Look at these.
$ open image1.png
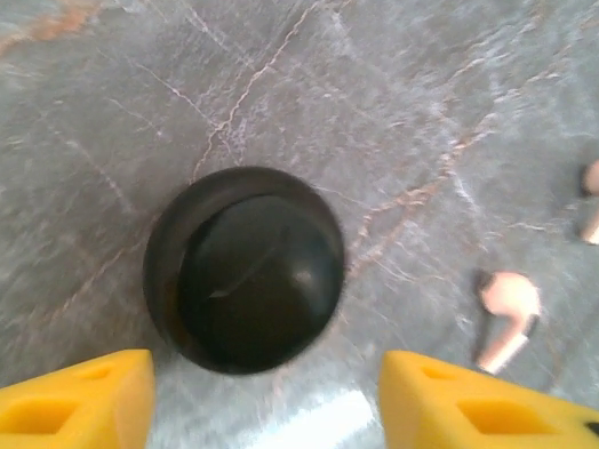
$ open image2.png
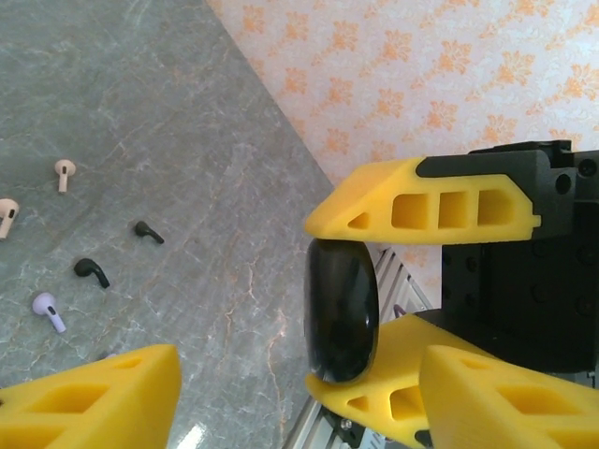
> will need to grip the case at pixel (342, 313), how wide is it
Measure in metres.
0.02
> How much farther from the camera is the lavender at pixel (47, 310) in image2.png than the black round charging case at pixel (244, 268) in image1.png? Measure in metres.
0.18
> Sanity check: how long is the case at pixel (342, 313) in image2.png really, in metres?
0.04
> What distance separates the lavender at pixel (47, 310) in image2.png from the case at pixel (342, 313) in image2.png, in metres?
0.27
